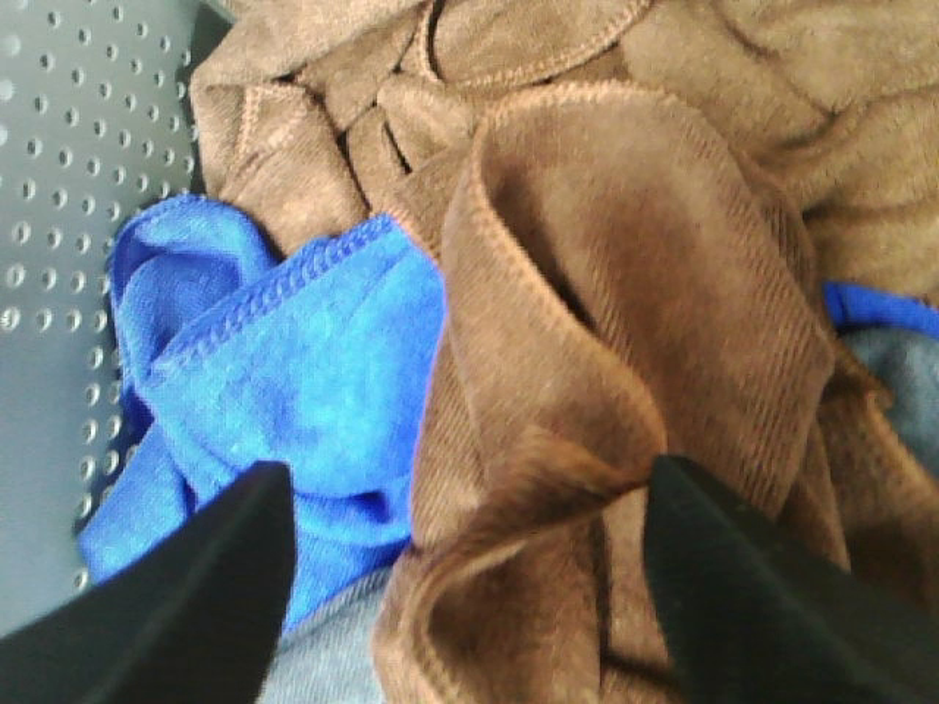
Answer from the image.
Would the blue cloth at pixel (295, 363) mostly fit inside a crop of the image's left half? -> Yes
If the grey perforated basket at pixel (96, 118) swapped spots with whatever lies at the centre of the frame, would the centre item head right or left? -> Left
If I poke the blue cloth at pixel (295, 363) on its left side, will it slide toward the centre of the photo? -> Yes
